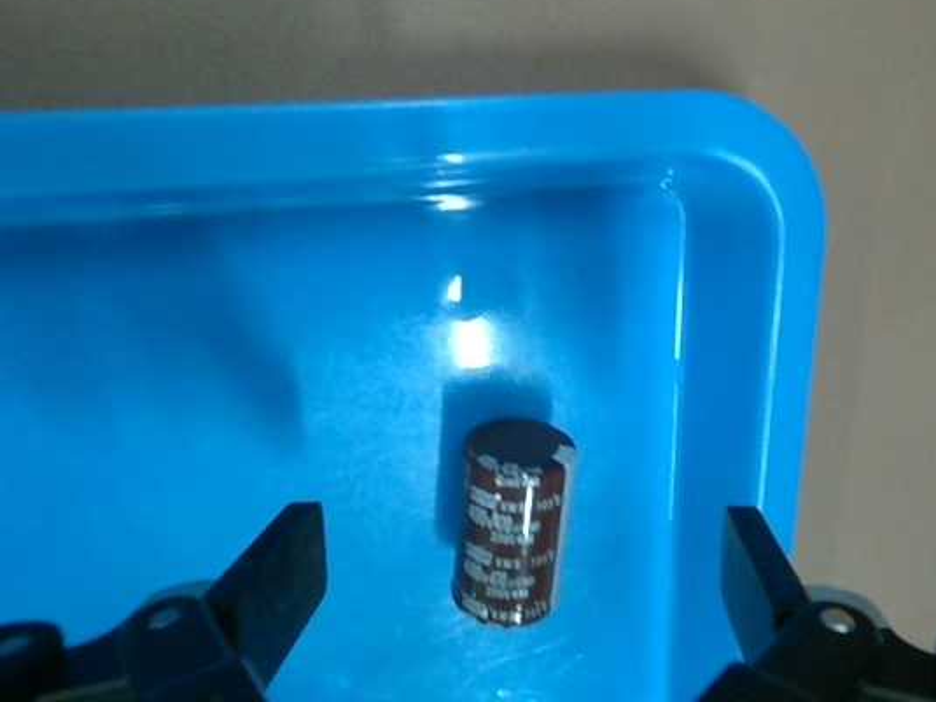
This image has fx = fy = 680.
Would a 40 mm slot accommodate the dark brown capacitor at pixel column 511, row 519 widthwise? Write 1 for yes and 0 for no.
1

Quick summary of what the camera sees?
A dark cylindrical capacitor with pale printing lies in a shiny plastic tray, with black gripper fingers on either side of the view.

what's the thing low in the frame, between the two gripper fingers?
A cylindrical capacitor

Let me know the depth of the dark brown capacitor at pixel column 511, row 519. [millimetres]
approximately 165 mm

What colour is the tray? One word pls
Blue

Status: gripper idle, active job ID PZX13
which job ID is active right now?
The active job ID is PZX13.

